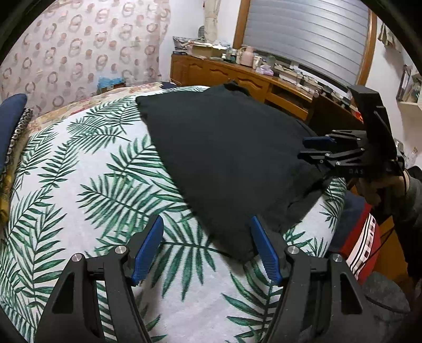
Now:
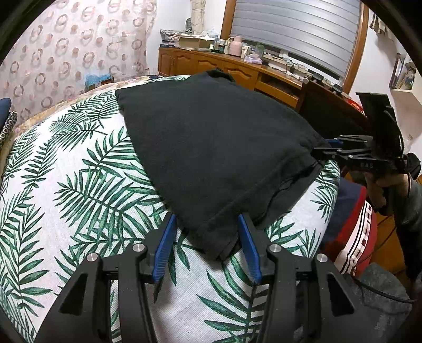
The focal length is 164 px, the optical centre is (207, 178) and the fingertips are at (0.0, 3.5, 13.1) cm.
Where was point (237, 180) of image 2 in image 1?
[258, 192]
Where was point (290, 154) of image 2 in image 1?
[303, 168]
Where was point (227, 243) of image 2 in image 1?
[249, 248]
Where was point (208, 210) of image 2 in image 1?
[232, 218]
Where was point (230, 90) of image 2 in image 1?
[247, 104]
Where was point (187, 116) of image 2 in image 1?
[209, 129]
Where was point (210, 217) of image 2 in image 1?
[234, 224]
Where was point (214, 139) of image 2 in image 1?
[234, 152]
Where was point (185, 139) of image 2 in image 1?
[208, 152]
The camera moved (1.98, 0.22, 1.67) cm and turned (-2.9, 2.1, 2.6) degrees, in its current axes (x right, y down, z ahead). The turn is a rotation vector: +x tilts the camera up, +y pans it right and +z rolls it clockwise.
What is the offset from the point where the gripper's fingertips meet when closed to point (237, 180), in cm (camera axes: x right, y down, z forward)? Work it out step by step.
In image 1: (258, 192)
Lens distortion: too large to triangulate
Depth by eye: about 13.4 cm
Right of the camera = (x - centre x) * depth / focal length = (237 - 207) * 13.4 / 164 = 2.5 cm
Down from the camera = (y - centre y) * depth / focal length = (180 - 178) * 13.4 / 164 = 0.2 cm
Offset = (right, down, depth) - fingertips = (2.5, 0.2, 13.4) - (0.0, 3.5, 13.1) = (2.5, -3.3, 0.3) cm
Would closing now pinch that exact spot? no
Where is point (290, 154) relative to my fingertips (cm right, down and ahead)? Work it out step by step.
In image 1: (303, 168)
Lens distortion: too large to triangulate
Depth by eye: about 16.7 cm
Right of the camera: about 9.4 cm
Down from the camera: about -2.6 cm
Offset = (right, down, depth) - fingertips = (9.4, -2.6, 16.7) - (0.0, 3.5, 13.1) = (9.4, -6.1, 3.6) cm
Would closing now pinch that exact spot? no
